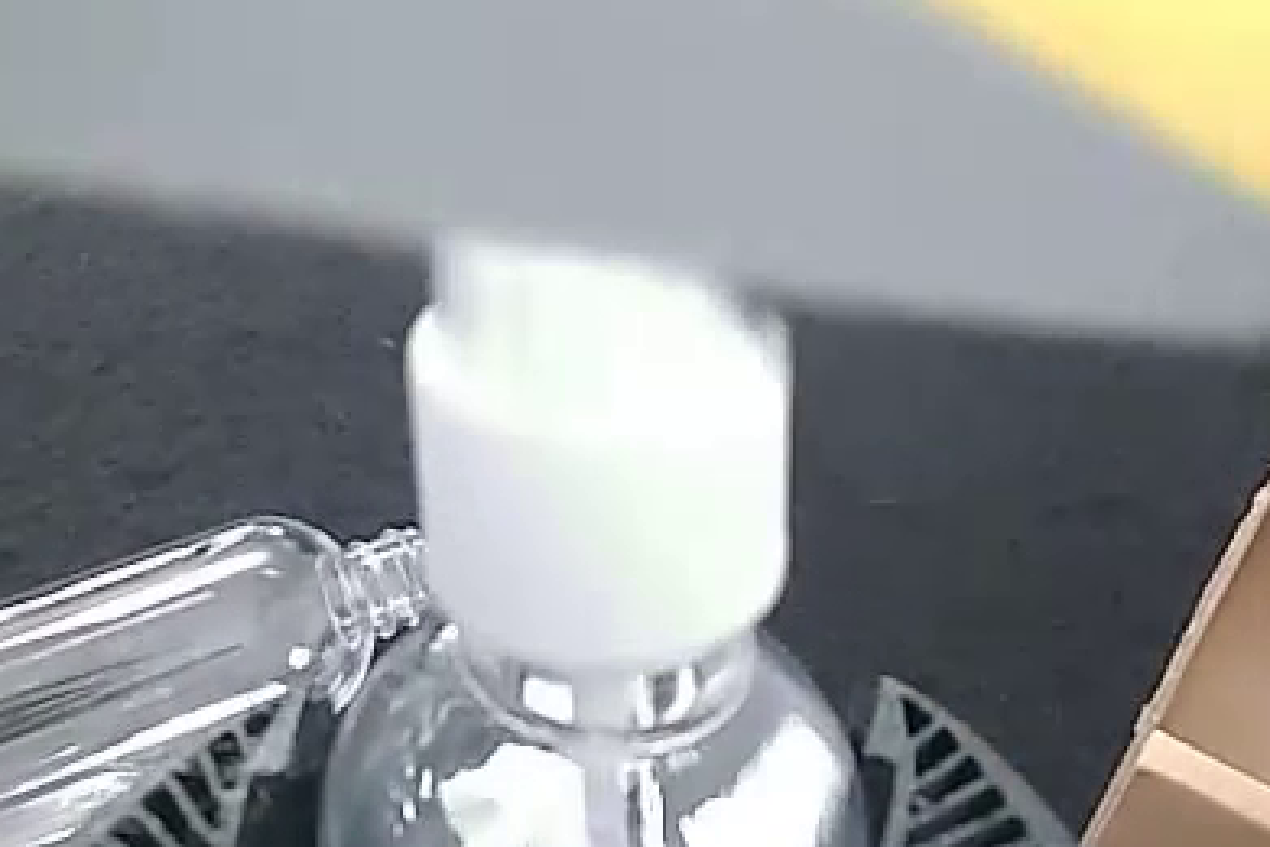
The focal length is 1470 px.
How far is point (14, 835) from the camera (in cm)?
25.1
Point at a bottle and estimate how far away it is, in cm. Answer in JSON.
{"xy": [596, 829], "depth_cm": 10.4}
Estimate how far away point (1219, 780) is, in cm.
21.1
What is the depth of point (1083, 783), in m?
0.267
